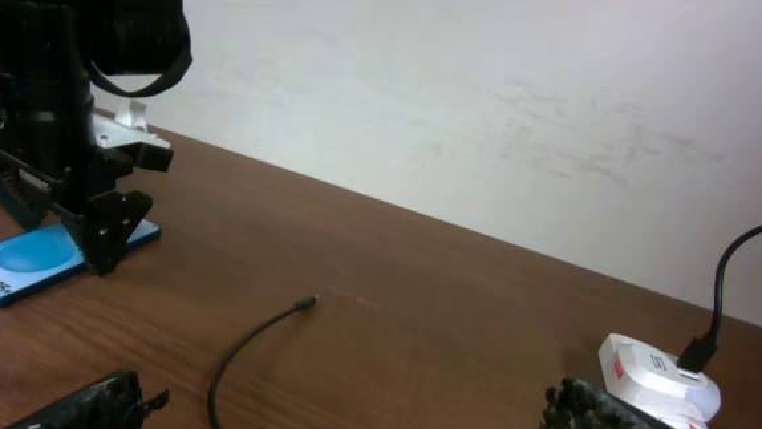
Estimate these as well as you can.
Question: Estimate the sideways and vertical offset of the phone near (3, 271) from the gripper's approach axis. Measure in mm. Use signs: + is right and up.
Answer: (-280, -95)

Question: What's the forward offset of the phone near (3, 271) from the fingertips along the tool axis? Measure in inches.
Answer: 8.8

